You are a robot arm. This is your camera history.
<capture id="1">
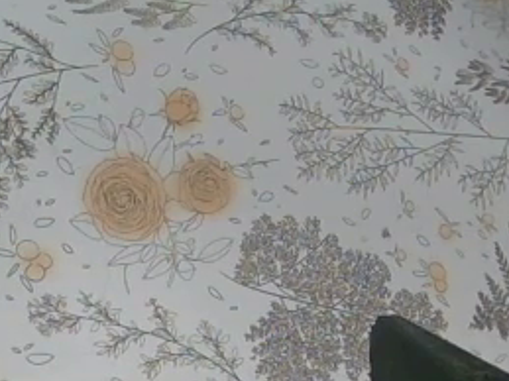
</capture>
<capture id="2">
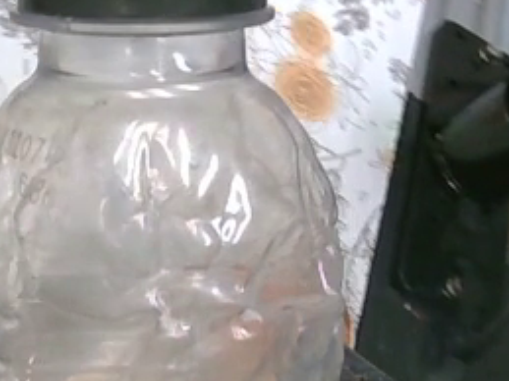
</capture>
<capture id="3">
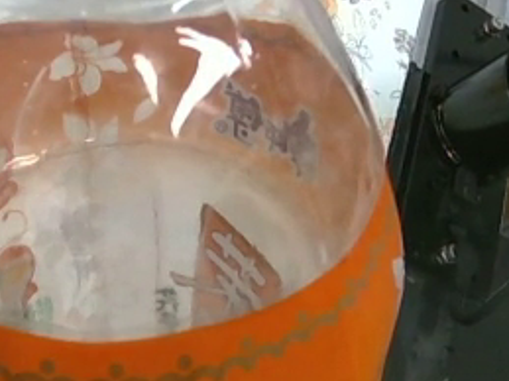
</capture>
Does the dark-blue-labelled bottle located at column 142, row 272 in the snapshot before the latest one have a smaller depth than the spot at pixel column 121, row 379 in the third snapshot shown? Nope.
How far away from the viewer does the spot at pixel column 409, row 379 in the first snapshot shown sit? 5.2 inches.
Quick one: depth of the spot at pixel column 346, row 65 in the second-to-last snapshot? 18.5 inches.
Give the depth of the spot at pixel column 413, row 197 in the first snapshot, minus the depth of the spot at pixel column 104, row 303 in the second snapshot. 13.7 inches.
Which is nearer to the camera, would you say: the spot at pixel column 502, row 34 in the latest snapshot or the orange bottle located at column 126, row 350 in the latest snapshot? The orange bottle located at column 126, row 350 in the latest snapshot.
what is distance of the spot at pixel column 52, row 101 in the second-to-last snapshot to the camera 3.4 inches.
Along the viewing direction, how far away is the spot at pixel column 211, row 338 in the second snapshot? 3.3 inches.
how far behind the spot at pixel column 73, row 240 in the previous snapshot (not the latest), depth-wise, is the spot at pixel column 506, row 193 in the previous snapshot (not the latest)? 14.9 inches.
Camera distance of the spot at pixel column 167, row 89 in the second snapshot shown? 3.4 inches.
